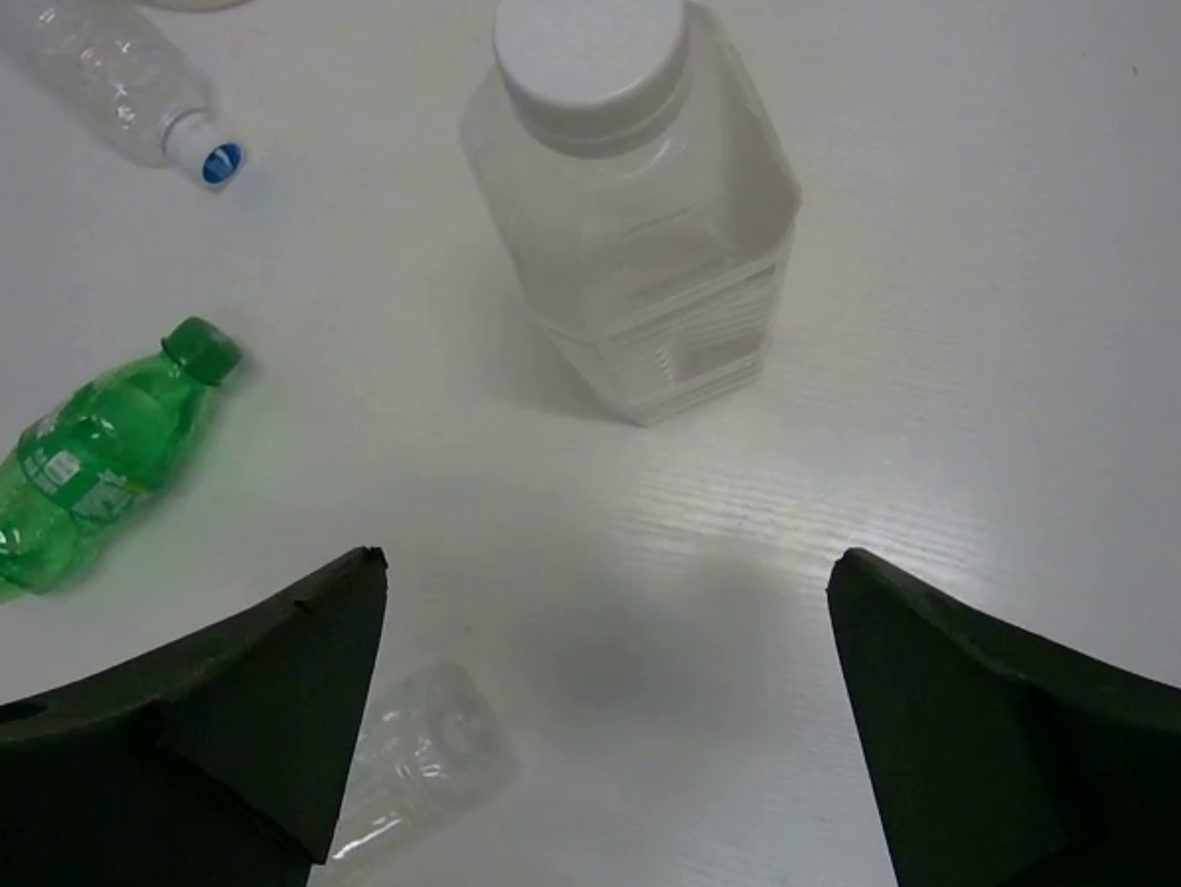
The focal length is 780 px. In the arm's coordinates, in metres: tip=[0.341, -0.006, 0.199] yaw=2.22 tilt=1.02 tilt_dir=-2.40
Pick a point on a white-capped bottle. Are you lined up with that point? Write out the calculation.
White-capped bottle: at (627, 157)
Spot straight below the gripper: (680, 574)
Gap right in the picture ≈ 0.004 m
Gap up in the picture ≈ 0.088 m
Picture right, in the arm's axes = (cos(yaw), sin(yaw)) = (cos(2.22), sin(2.22)) = (-0.605, 0.797)
Picture up, in the arm's axes = (-sin(yaw), cos(yaw)) = (-0.797, -0.605)
Move = gap right * picture right + gap up * picture up = 0.004 * (-0.605, 0.797) + 0.088 * (-0.797, -0.605) = (-0.073, -0.050) m
Target = tip + move = (0.341, -0.006) + (-0.073, -0.050) = (0.268, -0.056) m
Distance to move = sqrt((-0.073)^2 + (-0.050)^2) = 0.088 m
Lined up (within 0.02 m)? 0.088 >= 0.02, so no
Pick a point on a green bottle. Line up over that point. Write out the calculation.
Green bottle: at (95, 459)
Spot straight below the gripper: (680, 574)
Gap right in the picture ≈ -0.260 m
Gap up in the picture ≈ 0.053 m
Picture right, in the arm's axes = (cos(yaw), sin(yaw)) = (cos(2.22), sin(2.22)) = (-0.605, 0.797)
Picture up, in the arm's axes = (-sin(yaw), cos(yaw)) = (-0.797, -0.605)
Move = gap right * picture right + gap up * picture up = -0.260 * (-0.605, 0.797) + 0.053 * (-0.797, -0.605) = (0.115, -0.239) m
Target = tip + move = (0.341, -0.006) + (0.115, -0.239) = (0.456, -0.245) m
Distance to move = sqrt(0.115^2 + (-0.239)^2) = 0.265 m
Lined up before moving (within 0.02 m)? 0.265 >= 0.02, so no
